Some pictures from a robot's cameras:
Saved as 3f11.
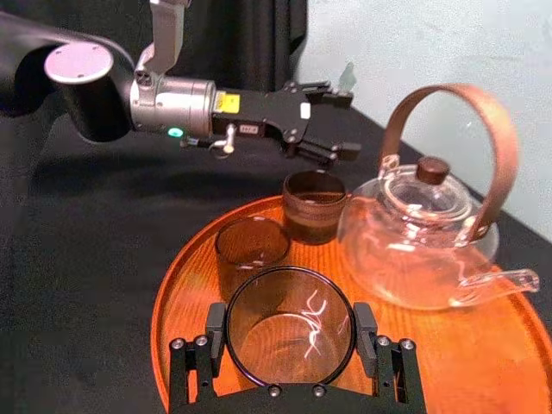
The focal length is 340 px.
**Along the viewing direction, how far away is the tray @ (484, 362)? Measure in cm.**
27.3 cm.

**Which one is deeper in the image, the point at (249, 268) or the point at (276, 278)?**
The point at (249, 268).

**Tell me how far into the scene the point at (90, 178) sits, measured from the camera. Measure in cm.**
49.4 cm.

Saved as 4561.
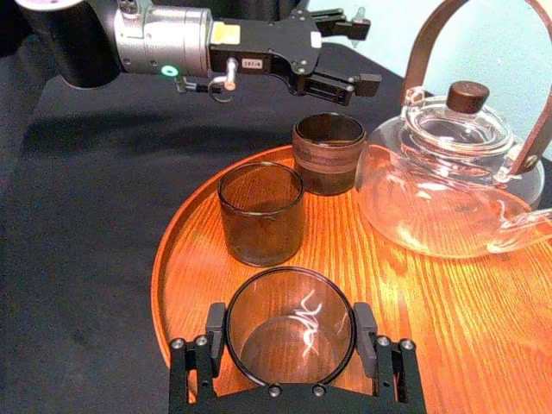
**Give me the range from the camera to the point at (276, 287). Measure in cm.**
19.9 cm.

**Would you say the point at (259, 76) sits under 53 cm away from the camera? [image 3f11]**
No.

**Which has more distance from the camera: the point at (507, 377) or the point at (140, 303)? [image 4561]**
The point at (140, 303).

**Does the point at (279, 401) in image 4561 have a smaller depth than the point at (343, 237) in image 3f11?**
Yes.

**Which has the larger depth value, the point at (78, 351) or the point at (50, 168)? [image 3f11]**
The point at (50, 168).

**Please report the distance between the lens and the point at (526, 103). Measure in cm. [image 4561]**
42.4 cm.

